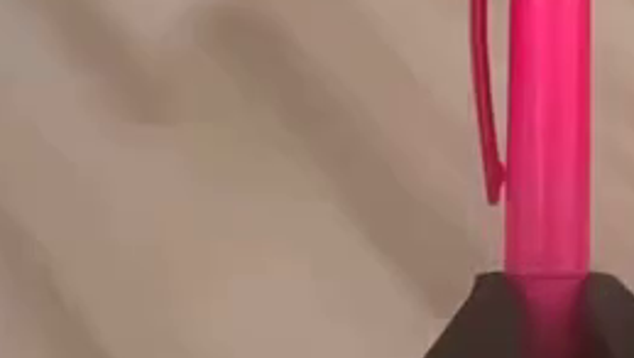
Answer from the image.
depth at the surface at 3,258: 35.7 cm
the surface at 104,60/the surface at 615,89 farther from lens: the surface at 104,60
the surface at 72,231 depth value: 35.0 cm
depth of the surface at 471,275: 29.5 cm
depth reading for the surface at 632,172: 28.3 cm
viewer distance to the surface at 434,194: 30.5 cm
